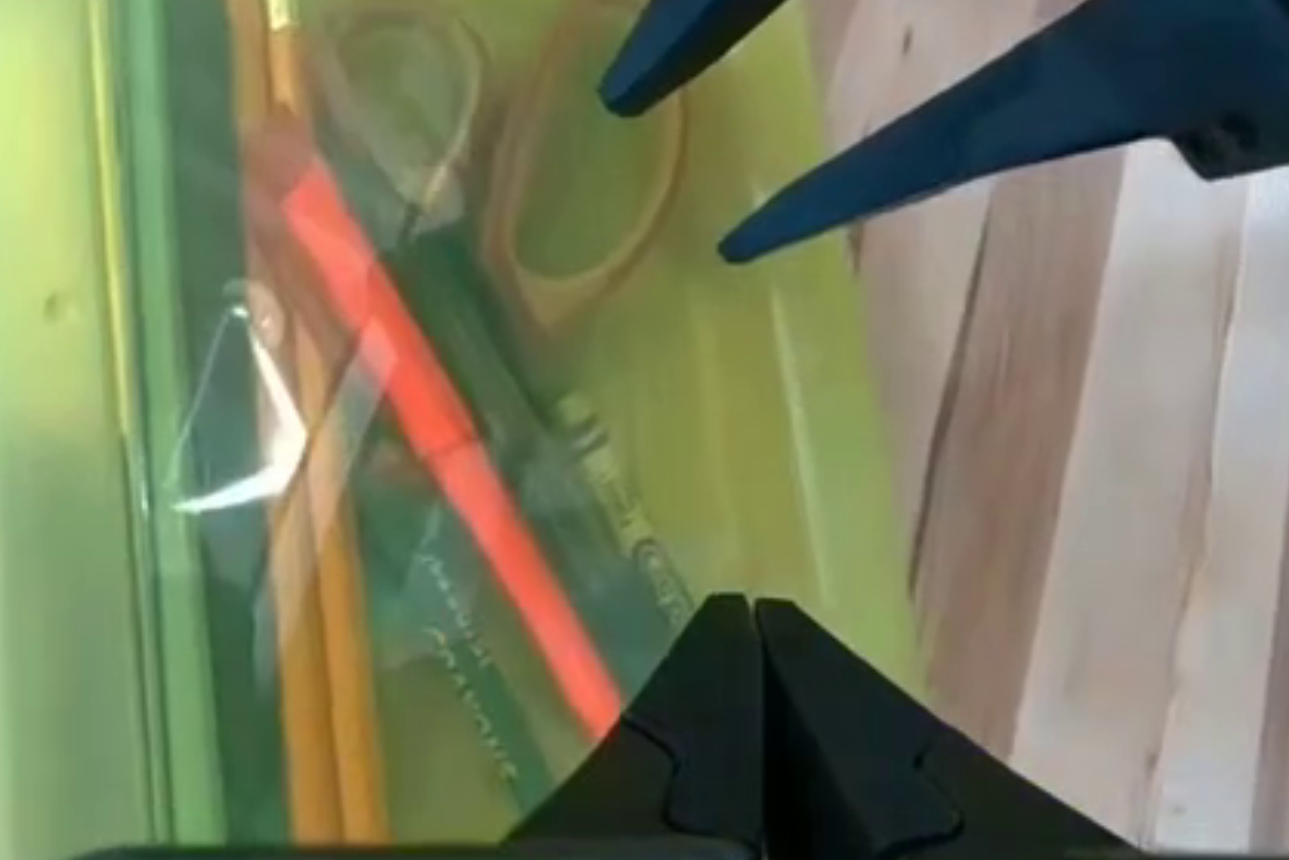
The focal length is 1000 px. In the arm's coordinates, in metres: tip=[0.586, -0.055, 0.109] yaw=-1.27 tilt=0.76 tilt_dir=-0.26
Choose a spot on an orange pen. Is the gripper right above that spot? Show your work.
Orange pen: at (309, 208)
Where the gripper would land: (531, 698)
Gap right in the picture: about -0.046 m
Gap up in the picture: about 0.083 m
Picture right, in the arm's axes = (cos(yaw), sin(yaw)) = (cos(-1.27), sin(-1.27)) = (0.296, -0.955)
Picture up, in the arm's axes = (-sin(yaw), cos(yaw)) = (0.955, 0.296)
Move = gap right * picture right + gap up * picture up = -0.046 * (0.296, -0.955) + 0.083 * (0.955, 0.296) = (0.066, 0.068) m
New position = tip + move = (0.586, -0.055) + (0.066, 0.068) = (0.652, 0.013) m
Length of the move = sqrt(0.066^2 + 0.068^2) = 0.095 m
Lined up (within 0.02 m)? 0.095 >= 0.02, so no
